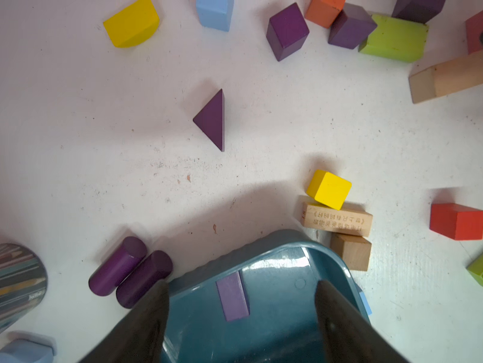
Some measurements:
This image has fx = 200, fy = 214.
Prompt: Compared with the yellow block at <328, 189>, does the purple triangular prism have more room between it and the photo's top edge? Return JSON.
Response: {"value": "no"}

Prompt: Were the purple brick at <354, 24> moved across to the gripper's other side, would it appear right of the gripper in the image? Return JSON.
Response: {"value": "no"}

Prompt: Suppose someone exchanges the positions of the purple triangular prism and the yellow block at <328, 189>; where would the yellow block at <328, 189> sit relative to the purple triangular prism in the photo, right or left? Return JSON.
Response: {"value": "left"}

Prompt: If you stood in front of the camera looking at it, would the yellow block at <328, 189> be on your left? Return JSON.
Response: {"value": "yes"}

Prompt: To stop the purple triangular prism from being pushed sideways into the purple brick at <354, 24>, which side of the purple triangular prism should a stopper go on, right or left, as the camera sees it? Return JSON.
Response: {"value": "right"}

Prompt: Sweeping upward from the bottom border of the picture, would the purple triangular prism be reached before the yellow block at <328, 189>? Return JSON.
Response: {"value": "no"}

